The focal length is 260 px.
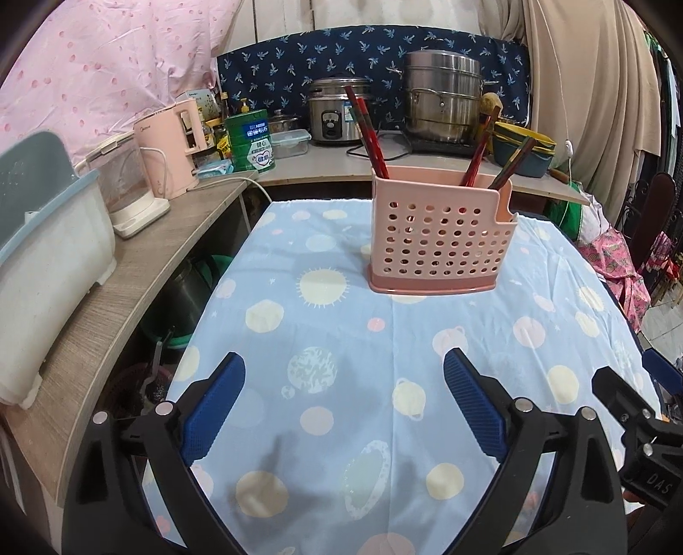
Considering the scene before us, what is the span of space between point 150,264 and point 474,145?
3.120 feet

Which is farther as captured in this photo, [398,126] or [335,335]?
[398,126]

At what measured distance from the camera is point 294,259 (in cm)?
38.2

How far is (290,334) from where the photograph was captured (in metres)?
0.28

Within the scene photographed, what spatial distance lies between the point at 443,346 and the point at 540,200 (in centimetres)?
78.2

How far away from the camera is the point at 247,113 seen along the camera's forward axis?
0.57 m

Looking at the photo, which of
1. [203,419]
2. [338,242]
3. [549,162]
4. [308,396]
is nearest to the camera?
[203,419]

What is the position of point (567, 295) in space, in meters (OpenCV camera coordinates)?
(0.354, 0.028, 0.299)

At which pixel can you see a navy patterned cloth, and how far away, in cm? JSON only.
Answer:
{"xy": [299, 64], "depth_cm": 85.4}

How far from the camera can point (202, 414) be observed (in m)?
0.07

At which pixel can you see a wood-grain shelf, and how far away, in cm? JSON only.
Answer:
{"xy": [128, 273], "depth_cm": 32.1}

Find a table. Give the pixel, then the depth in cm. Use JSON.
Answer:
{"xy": [342, 427], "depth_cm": 20.5}

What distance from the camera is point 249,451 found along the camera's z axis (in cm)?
18.6

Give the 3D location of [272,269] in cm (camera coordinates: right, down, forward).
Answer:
(-10.0, -1.1, 36.5)

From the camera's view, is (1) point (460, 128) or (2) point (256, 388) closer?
(2) point (256, 388)

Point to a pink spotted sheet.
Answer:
(107, 64)

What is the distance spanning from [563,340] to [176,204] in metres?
0.78

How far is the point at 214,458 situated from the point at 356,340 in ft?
0.63

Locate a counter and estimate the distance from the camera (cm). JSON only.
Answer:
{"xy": [325, 165], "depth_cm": 69.8}

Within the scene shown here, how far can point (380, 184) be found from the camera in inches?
9.70

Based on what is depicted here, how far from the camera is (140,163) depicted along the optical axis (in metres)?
0.47

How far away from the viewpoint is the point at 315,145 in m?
0.90
